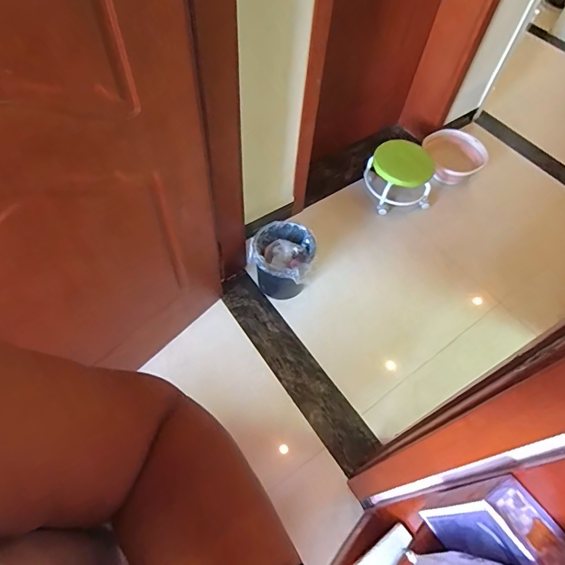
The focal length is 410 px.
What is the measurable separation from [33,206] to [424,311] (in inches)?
53.06

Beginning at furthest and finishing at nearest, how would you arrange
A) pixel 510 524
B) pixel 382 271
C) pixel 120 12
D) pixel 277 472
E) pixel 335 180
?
pixel 335 180 > pixel 382 271 > pixel 277 472 > pixel 120 12 > pixel 510 524

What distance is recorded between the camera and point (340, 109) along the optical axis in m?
1.76

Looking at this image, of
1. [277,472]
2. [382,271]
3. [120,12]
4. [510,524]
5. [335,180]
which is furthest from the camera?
[335,180]

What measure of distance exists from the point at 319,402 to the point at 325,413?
0.04 m

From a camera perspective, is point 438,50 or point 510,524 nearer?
point 510,524

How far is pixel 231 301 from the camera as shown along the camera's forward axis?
150.3cm

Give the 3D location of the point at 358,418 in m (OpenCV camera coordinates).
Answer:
(0.238, 0.425, 1.319)

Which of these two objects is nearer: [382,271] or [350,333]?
[350,333]

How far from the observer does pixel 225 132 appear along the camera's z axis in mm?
986

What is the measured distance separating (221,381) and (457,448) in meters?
0.93

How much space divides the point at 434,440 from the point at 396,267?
1.13 meters

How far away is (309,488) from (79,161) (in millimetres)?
1078

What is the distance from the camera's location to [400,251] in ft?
5.63

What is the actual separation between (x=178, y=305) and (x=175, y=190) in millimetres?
446

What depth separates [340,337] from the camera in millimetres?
1501

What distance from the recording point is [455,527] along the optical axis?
2.094 feet

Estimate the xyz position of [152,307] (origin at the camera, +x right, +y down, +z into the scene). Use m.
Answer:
(-0.365, 0.069, 1.163)

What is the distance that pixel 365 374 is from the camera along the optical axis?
1.43 metres

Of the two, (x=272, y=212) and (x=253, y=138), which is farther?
(x=272, y=212)

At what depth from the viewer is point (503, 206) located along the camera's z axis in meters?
1.82

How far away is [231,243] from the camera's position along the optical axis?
139.6 cm

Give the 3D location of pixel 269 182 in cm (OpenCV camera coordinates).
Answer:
(-5.0, -37.3, 152.0)
